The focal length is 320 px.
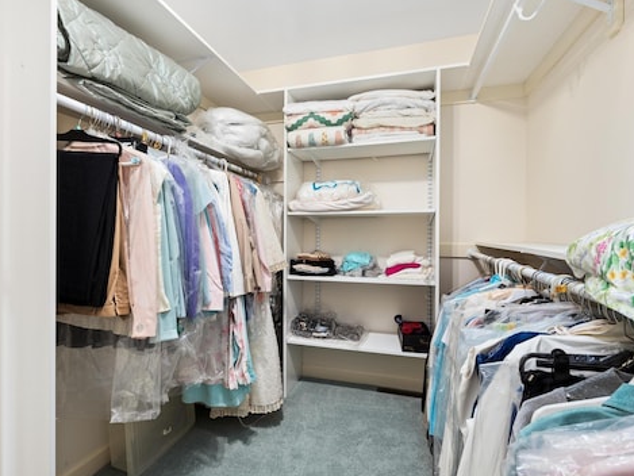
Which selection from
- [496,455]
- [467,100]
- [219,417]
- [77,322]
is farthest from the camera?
[467,100]

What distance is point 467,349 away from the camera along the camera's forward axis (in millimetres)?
946

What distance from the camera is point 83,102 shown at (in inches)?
43.0

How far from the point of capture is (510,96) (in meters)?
2.15

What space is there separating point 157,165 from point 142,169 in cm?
6

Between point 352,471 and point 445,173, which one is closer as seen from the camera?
point 352,471

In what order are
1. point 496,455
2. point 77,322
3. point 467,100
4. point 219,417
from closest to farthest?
point 496,455
point 77,322
point 219,417
point 467,100

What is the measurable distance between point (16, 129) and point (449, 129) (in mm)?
2267

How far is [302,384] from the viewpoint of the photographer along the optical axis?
7.51 ft

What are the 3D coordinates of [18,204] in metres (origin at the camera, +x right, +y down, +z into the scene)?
(-0.57, -0.06, 0.55)

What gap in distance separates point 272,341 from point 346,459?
645 mm

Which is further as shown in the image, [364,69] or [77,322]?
[364,69]

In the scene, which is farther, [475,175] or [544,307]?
[475,175]

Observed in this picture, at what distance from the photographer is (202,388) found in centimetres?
150

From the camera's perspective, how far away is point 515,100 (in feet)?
7.05

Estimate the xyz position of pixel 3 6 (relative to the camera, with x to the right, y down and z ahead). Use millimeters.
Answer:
(-598, -441, 545)

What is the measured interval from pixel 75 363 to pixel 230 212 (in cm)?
79

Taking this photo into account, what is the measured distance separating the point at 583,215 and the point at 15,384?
1954 millimetres

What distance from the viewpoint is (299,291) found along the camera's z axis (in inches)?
88.6

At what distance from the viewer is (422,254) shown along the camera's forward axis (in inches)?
88.3

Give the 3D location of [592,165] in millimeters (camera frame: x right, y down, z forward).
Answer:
(1075, -289, 1414)

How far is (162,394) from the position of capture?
1.12m

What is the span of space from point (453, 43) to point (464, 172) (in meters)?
0.81
